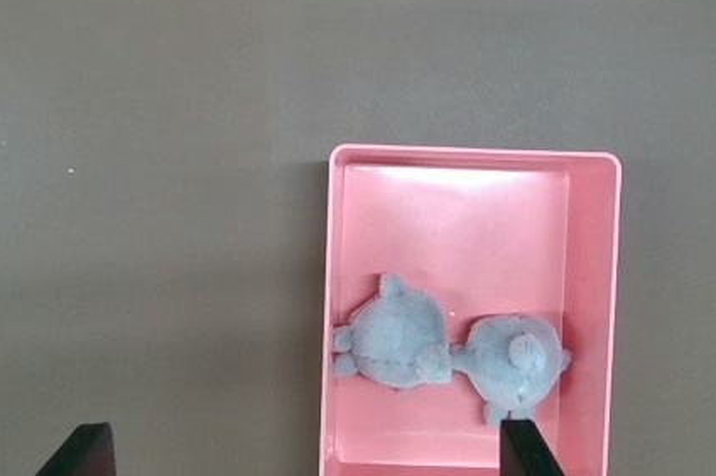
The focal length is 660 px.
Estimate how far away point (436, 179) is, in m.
0.64
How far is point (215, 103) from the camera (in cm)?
63.6
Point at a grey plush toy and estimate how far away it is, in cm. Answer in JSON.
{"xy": [392, 343], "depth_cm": 57.6}
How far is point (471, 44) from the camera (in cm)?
63.1
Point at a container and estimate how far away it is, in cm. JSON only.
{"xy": [490, 230], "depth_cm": 63.6}
